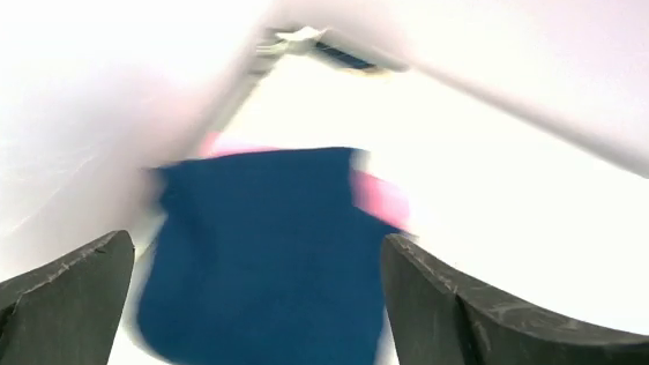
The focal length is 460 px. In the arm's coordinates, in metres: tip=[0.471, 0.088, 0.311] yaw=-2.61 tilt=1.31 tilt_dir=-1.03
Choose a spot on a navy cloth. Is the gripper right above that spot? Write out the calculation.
Navy cloth: pixel (262, 297)
Spot straight below the gripper: (273, 335)
Error right in the picture ≈ -0.010 m
Error up in the picture ≈ 0.031 m
Picture right, in the arm's axes = (cos(yaw), sin(yaw)) = (cos(-2.61), sin(-2.61)) = (-0.862, -0.507)
Picture up, in the arm's axes = (-sin(yaw), cos(yaw)) = (0.507, -0.862)
Move = error right × picture right + error up × picture up = -0.010 × (-0.862, -0.507) + 0.031 × (0.507, -0.862) = (0.024, -0.022) m
Target = tip + move = (0.471, 0.088) + (0.024, -0.022) = (0.495, 0.066) m
Length of the move = √(0.024² + (-0.022)²) = 0.033 m
Lined up (within 0.02 m)? 0.033 ≥ 0.02, so no
